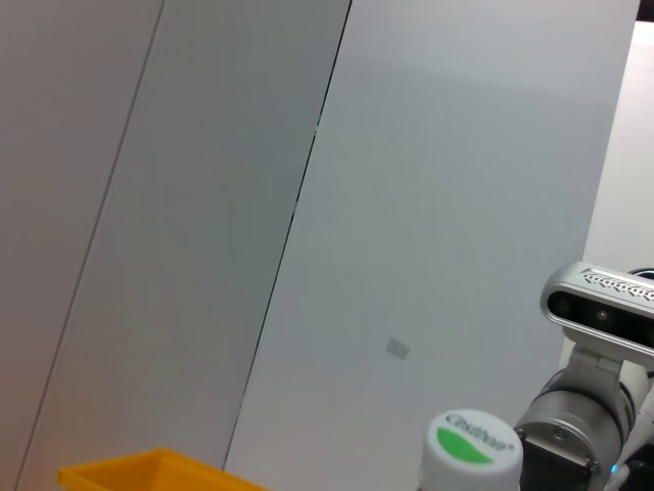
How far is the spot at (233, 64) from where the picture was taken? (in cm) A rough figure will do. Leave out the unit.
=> 67
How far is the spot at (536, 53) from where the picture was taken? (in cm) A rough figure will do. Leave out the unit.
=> 86
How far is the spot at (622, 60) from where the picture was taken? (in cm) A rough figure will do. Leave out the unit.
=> 84
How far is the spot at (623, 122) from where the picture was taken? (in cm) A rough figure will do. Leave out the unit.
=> 285
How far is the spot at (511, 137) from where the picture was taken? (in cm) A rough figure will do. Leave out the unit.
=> 86
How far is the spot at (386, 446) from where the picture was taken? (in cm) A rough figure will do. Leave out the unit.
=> 83
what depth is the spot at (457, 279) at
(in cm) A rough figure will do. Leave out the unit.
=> 84
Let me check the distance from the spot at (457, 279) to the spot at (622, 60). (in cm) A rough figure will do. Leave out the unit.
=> 36
